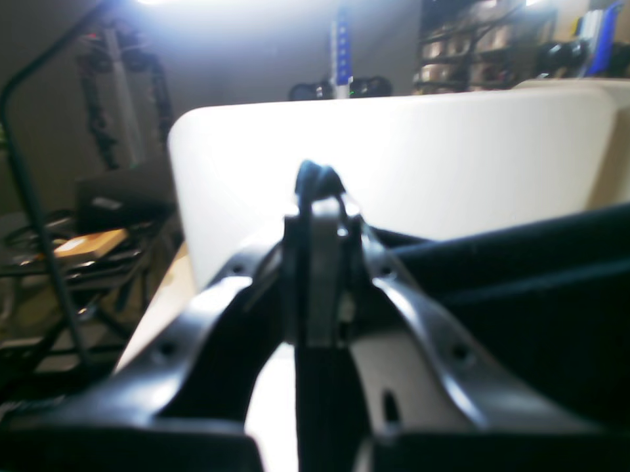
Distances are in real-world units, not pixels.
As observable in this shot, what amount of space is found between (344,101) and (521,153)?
0.318 metres

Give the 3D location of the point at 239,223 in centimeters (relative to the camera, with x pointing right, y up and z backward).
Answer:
(-13.5, 2.1, -63.4)

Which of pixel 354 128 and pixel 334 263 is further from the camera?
pixel 354 128

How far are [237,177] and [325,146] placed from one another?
0.156 meters

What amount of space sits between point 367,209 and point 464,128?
0.207 meters

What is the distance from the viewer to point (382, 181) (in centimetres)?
61.8

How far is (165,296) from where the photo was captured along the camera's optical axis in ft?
3.011

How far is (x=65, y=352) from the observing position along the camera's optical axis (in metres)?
1.241

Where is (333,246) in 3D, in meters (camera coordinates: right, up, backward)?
(0.005, -0.003, -0.103)

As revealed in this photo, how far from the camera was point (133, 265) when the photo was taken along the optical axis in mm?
905

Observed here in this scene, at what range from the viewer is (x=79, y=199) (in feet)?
3.376

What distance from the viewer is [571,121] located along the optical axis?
0.598 meters

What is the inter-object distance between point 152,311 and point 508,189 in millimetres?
816

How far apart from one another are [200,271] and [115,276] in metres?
0.341

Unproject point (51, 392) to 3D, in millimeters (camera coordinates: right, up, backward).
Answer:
(-807, -480, -1071)

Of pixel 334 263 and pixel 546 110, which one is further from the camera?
pixel 546 110

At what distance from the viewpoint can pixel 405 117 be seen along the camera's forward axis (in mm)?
581

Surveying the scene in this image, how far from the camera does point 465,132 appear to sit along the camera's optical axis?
595 mm

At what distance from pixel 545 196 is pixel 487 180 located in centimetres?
12.1

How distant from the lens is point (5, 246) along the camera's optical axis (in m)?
1.057
